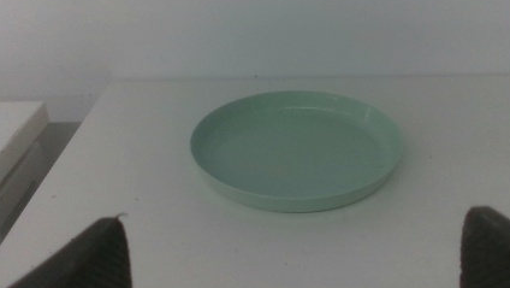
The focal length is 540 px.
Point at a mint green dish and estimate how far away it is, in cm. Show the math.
Location: (297, 148)
Edges: (191, 151), (401, 151)
Apparent size = 401 − 191 = 210 px
Real size ≈ 17.8 cm
Distance from the camera = focal length × real size ÷ apparent size = 540 × 17.8 ÷ 210 = 45.8 cm
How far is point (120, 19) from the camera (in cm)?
60.4
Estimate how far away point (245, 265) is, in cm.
36.0
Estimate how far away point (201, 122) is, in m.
0.497
